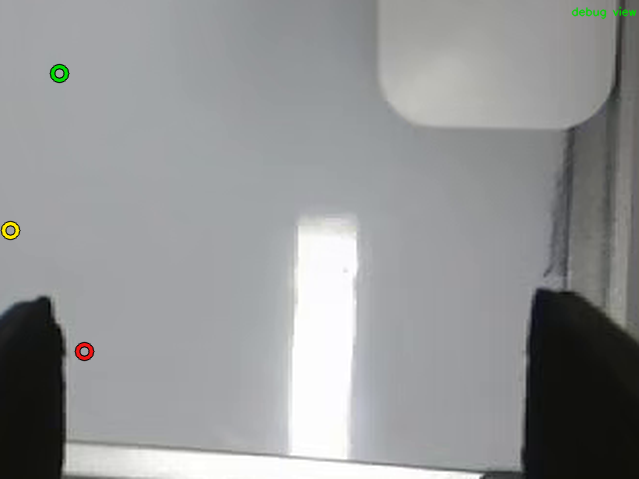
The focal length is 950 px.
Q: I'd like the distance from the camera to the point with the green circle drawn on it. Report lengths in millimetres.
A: 289 mm
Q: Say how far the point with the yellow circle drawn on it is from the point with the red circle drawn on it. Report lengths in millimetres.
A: 44 mm
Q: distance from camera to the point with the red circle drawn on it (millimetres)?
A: 302 mm
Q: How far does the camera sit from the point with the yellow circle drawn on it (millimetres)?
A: 298 mm
